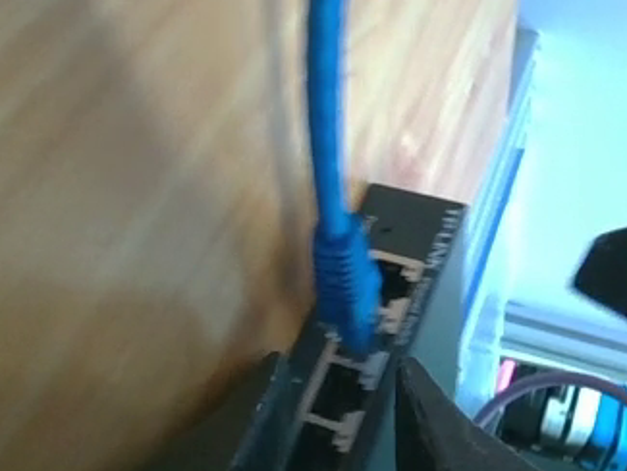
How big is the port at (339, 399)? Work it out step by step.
Actual span ≈ 1.1 cm
Edges: (332, 419), (352, 369)
Span in the image = √((352 - 332)² + (419 - 369)²) = 54 px
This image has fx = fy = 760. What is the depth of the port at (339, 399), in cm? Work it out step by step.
Distance = focal length · actual span / span in the image = 760 · 1.1 / 54 = 15.5 cm
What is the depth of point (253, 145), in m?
0.12
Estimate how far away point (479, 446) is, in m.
0.10
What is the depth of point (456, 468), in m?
0.09
